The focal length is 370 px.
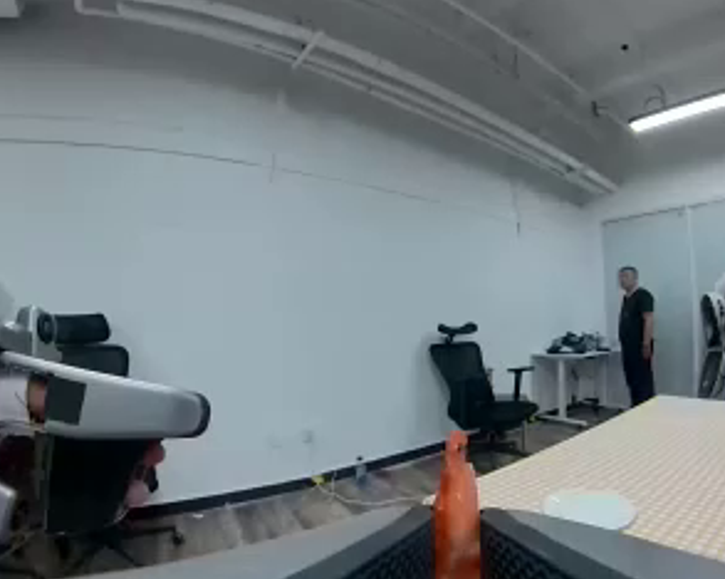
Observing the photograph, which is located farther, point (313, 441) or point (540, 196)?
point (540, 196)

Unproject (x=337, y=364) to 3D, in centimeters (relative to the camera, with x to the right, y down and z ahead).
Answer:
(-17.6, 50.9, 255.5)

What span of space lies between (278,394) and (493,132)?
2.598 m

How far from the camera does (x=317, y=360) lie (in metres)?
2.497

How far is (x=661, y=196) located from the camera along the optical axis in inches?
128.48

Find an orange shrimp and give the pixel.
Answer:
(451,540)

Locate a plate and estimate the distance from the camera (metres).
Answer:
(590, 513), 0.463 metres

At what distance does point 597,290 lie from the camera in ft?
12.829

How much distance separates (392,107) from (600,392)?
12.145 feet

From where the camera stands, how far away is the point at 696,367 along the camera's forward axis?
2775 mm

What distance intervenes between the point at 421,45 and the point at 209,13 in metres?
1.856

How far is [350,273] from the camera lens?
8.714 feet

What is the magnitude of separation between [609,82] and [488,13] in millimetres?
1380

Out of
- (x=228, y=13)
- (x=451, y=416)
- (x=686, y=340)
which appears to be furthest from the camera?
(x=686, y=340)

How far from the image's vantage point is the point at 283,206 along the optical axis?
2.494m

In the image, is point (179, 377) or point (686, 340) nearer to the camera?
point (179, 377)

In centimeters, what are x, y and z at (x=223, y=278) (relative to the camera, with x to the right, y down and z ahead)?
(-83.7, -7.1, 229.8)

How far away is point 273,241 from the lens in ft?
8.028

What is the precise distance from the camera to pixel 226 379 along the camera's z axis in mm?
2240
